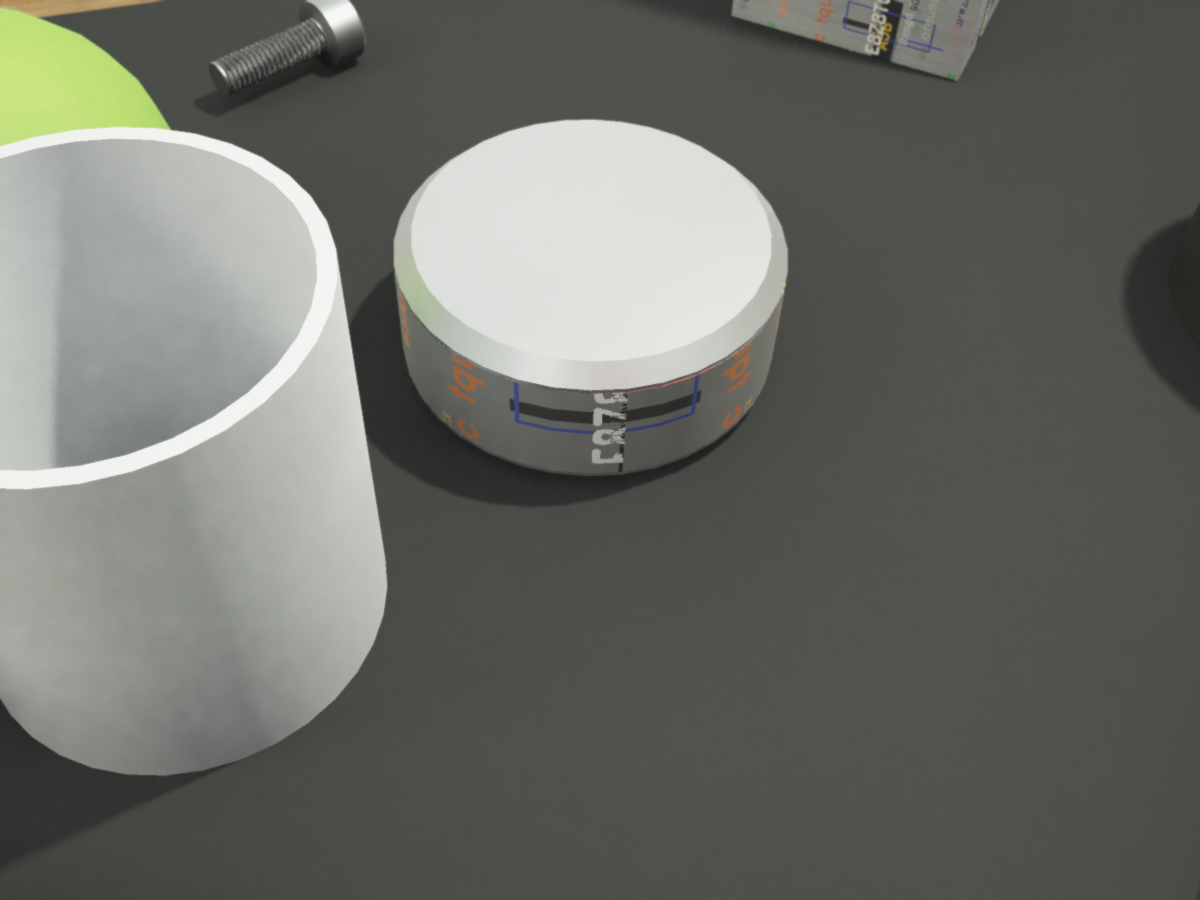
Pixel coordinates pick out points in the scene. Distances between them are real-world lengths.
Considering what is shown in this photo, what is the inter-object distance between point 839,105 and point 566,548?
17.0cm

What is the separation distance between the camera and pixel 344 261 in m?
0.331

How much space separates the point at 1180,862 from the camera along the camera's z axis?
9.40 inches

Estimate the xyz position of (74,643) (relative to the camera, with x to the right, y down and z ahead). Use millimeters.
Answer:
(-81, 30, 209)

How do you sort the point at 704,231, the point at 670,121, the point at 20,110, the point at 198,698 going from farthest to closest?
the point at 670,121 > the point at 704,231 > the point at 20,110 > the point at 198,698

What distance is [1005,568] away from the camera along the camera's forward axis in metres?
0.278

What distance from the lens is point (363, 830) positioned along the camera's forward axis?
0.238 metres

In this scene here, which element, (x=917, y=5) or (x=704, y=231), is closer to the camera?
(x=704, y=231)

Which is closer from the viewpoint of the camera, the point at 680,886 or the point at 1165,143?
the point at 680,886

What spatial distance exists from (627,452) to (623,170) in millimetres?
67

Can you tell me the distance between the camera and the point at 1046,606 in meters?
0.273

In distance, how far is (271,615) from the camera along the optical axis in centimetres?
22.2

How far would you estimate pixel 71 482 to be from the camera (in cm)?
18.0

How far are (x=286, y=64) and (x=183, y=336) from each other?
5.28 inches

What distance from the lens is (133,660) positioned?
8.41 inches

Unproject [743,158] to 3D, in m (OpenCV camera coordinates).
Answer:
(0.038, -0.078, 0.362)

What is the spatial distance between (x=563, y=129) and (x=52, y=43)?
4.30 inches
